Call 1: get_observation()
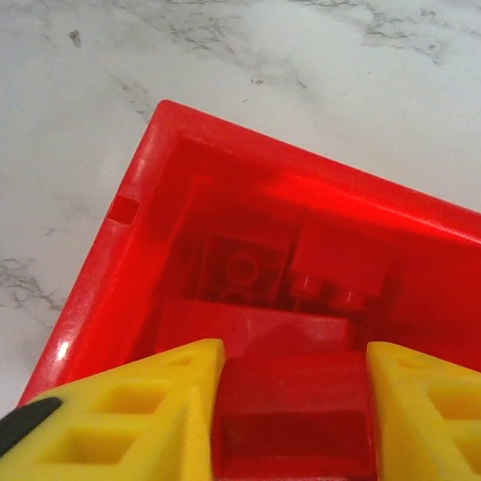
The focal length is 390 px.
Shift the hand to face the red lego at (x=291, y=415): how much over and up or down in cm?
That's 0.1 centimeters to the left and 0.6 centimeters down.
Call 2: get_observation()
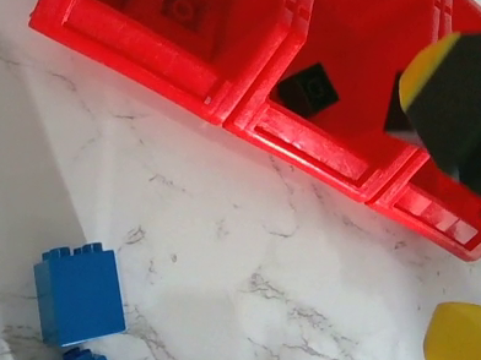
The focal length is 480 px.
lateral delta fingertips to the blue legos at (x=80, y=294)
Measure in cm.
Maybe 4.8 centimeters to the left.
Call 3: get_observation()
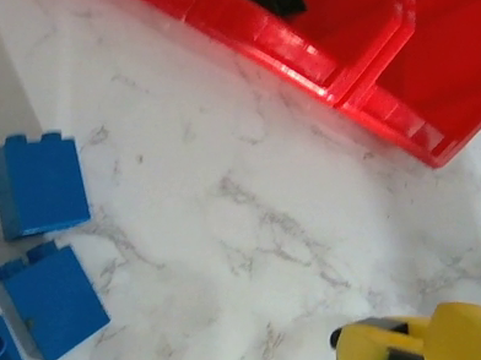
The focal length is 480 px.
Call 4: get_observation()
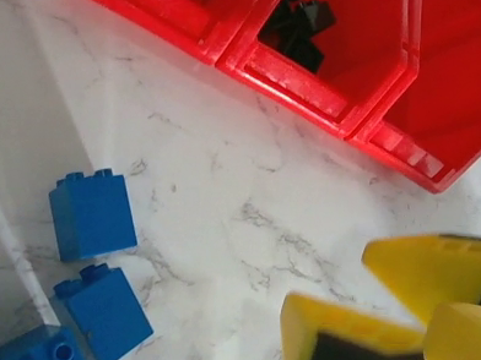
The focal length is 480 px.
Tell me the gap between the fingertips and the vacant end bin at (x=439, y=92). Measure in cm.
approx 42.3 centimeters
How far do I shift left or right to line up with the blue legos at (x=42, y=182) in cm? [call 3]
Close to 6.1 centimeters to the left.
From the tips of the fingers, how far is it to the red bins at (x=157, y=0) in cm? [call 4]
That's about 22.4 centimeters.
